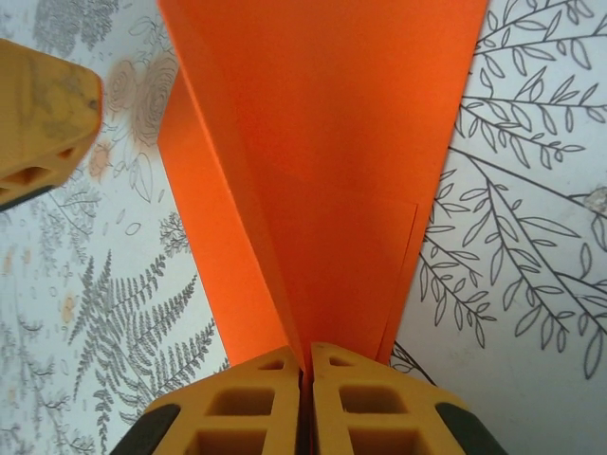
[request] For the fingers to point straight at the bright orange paper located at 323,101, how much horizontal and vertical travel is needed in m? Answer in a sentence.
[reply] Depth aside, aligning with the bright orange paper located at 323,101 needs a move of 0.005 metres to the right and 0.057 metres up.
[request] Tell me how far into the scene the bright orange paper located at 323,101 sits, measured from the camera. In m, please. Answer in a sentence.
[reply] The distance from the camera to the bright orange paper located at 323,101 is 0.103 metres.
